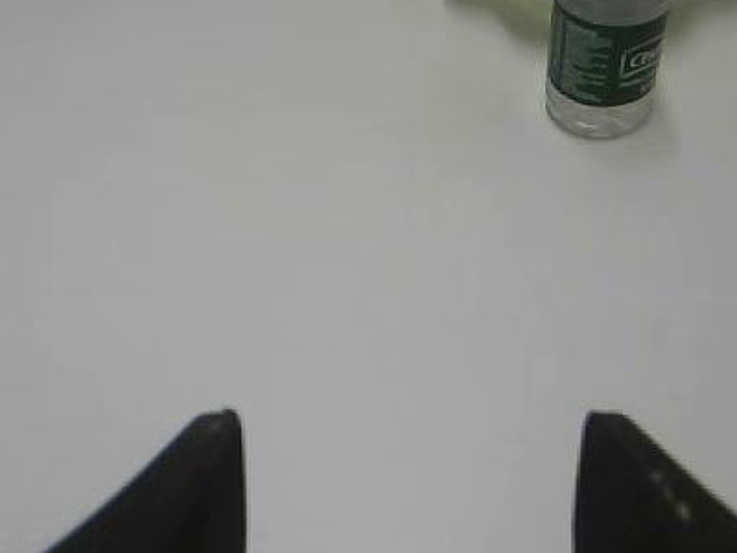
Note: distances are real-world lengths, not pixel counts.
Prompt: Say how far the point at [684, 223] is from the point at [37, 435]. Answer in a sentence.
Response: The Euclidean distance from the point at [684, 223] to the point at [37, 435] measures 32.1 cm.

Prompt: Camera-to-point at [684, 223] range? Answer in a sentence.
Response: The distance from the camera to the point at [684, 223] is 45.3 cm.

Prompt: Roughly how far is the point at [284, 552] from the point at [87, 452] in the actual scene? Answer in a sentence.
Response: distance from the point at [284, 552] to the point at [87, 452] is roughly 9.9 cm

